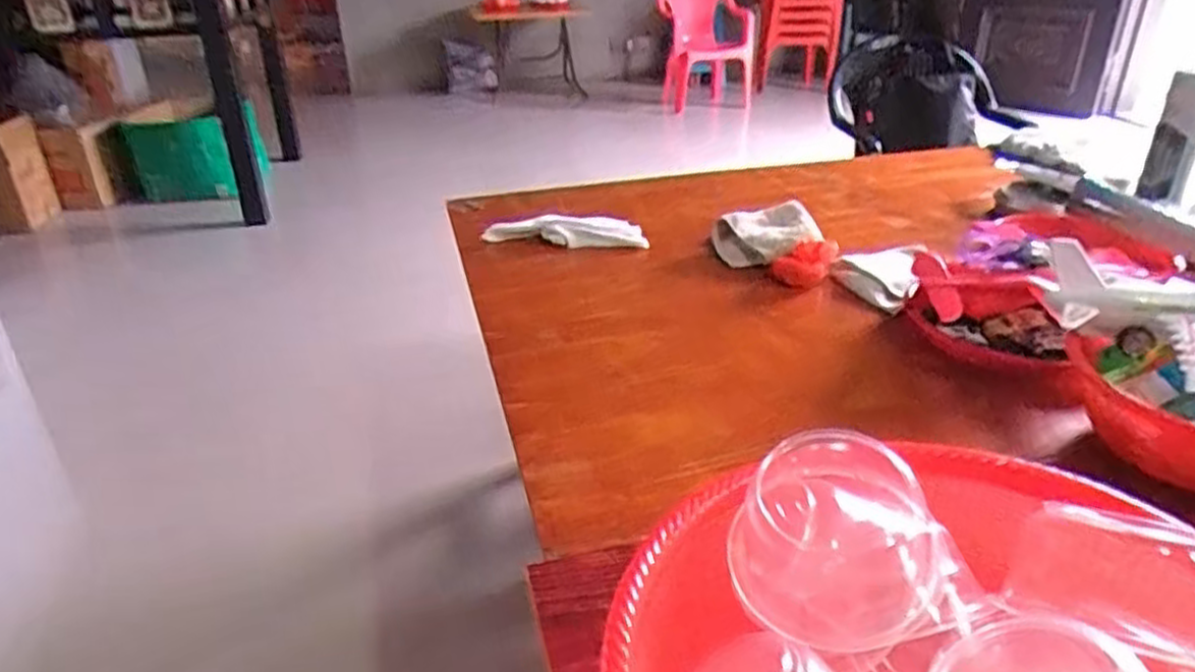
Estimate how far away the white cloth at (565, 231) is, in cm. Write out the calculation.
Opposite edges: (481, 233), (648, 241)
Physical size ≈ 25.6 cm
Size in the image = √((648 − 481)² + (241 − 233)²) = 167 px
Focal length ≈ 780 px
Depth = focal length × physical size / size in the image = 780 × 25.6 / 167 = 119.6 cm
